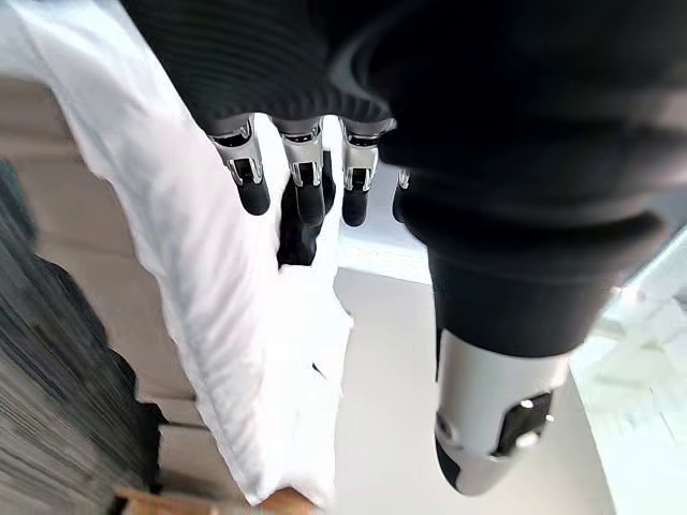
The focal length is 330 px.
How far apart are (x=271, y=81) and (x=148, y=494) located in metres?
1.346

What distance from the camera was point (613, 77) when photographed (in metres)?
0.044

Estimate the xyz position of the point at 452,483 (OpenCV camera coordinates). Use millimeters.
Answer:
(30, 60, 98)

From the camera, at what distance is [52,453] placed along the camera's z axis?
768 mm

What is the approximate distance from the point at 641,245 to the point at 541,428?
48 millimetres

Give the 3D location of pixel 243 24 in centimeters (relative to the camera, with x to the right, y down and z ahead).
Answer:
(-2.1, -4.9, 6.6)

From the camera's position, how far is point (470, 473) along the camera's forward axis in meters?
0.091

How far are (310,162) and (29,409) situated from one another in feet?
2.941

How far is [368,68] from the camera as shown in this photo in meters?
0.065

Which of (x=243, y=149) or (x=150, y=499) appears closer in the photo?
(x=243, y=149)

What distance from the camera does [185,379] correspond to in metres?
0.689

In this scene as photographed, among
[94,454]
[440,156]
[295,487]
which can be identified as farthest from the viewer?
[295,487]

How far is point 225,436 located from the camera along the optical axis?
2.608 ft

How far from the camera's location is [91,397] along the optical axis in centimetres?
84.3

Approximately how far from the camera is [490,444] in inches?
3.27

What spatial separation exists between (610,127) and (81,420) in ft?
3.660

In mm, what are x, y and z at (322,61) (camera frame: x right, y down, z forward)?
(-6, -46, 72)

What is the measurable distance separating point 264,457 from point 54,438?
48.2 cm

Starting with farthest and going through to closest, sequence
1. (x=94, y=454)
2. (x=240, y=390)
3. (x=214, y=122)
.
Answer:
1. (x=94, y=454)
2. (x=240, y=390)
3. (x=214, y=122)

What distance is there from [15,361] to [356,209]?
2.638 feet

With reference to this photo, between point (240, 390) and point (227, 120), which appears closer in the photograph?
point (227, 120)

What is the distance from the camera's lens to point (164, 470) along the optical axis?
1031mm

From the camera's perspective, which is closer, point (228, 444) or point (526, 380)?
point (526, 380)
